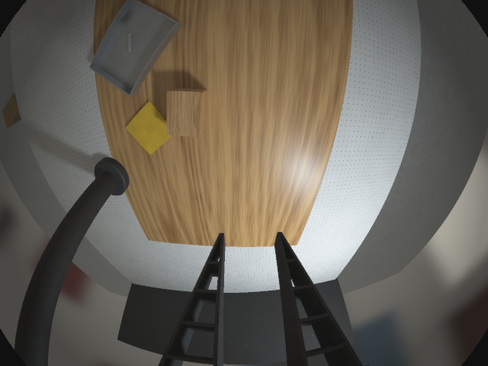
Query: Which direction and how far sideways to align the fingertips with the block near [185, 112]? In centimeters, please.
Result: 8.2 cm left
Query: If we only count the gripper's forward direction, how far is the tray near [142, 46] from the fingertips? In centimeters, please.
Result: 18.8 cm
Query: Which one's closer to my fingers, the tile near [149, 128] or the driver bit?
Result: The tile
Query: Estimate the distance from the camera to the block near [185, 112]. In centimeters, please.
Result: 22.3 cm
Query: remaining TCP advance to pixel [107, 83]? In centimeters, please.
Result: 19.1 cm
Query: How far ahead of your fingertips is pixel [367, 155], counting only the way the gripper faces? In centimeters, please.
Result: 18.8 cm
Query: How far sideways must you move the gripper to be aligned with the tray? In centimeters, please.
Result: 15.5 cm left
Query: How far forward must the end effector still travel before its fingertips draw even with pixel [259, 0]? In centimeters, please.
Result: 19.0 cm
